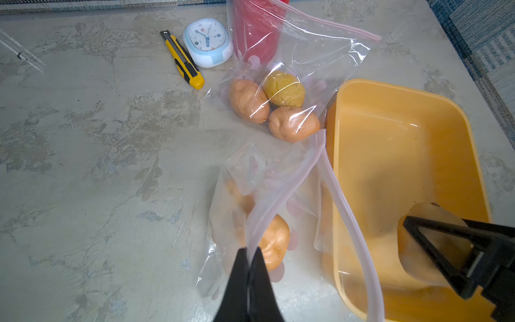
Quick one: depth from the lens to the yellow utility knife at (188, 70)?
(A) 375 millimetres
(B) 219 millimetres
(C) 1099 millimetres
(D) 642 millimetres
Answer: (A) 375 millimetres
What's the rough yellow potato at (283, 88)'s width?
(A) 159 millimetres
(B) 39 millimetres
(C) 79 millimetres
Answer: (C) 79 millimetres
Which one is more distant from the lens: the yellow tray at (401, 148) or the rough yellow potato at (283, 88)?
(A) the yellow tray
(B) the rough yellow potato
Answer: (A) the yellow tray
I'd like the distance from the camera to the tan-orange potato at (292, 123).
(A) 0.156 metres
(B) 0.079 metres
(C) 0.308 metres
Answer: (C) 0.308 metres
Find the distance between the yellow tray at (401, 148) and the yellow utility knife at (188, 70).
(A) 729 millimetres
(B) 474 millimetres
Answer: (B) 474 millimetres
